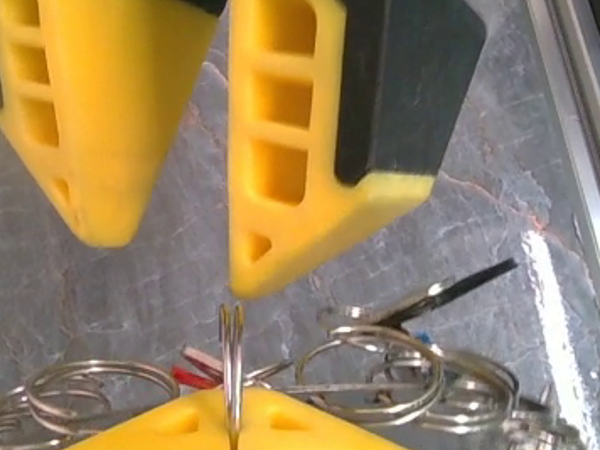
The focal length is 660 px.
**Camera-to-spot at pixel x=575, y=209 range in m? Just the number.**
0.294

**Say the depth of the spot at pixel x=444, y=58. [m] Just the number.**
0.110

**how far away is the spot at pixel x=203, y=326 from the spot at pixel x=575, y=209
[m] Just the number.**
0.165

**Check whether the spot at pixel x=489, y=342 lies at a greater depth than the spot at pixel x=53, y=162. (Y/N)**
Y.

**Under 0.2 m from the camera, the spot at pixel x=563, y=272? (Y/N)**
N.

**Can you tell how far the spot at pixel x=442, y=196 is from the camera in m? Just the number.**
0.297

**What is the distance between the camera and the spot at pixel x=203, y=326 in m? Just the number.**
0.276

